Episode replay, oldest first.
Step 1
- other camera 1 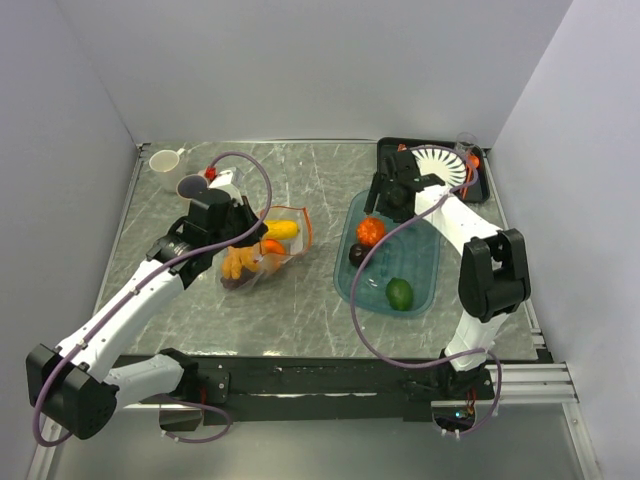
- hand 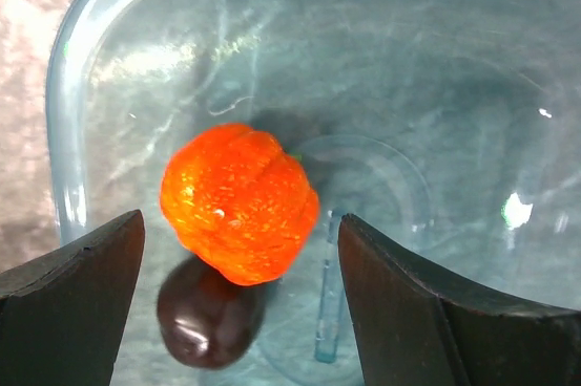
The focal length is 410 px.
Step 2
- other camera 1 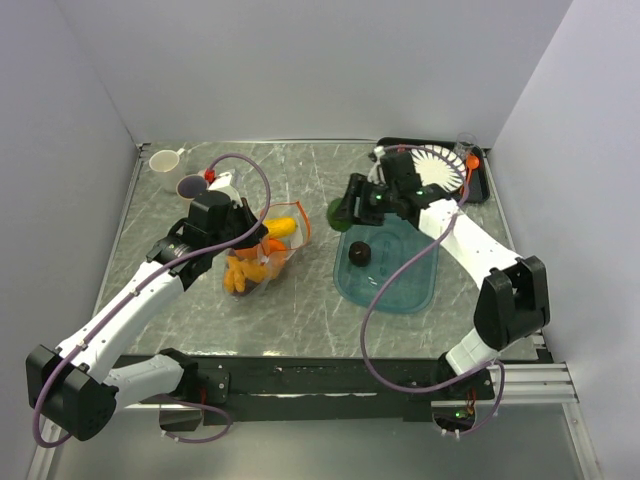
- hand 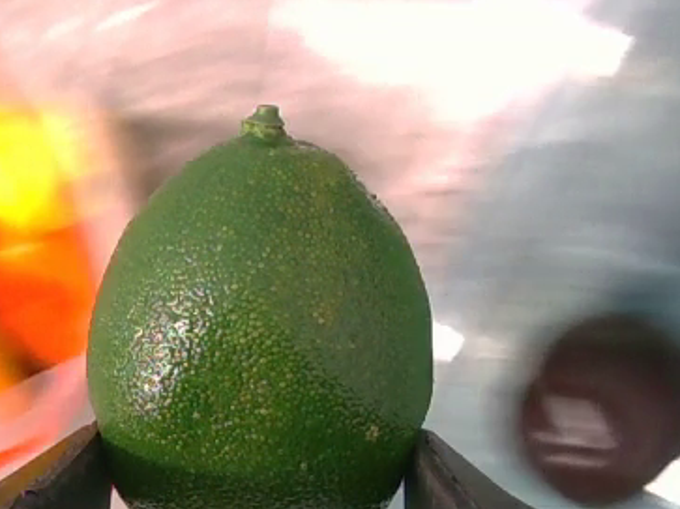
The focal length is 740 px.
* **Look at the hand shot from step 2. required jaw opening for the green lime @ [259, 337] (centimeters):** 7.0
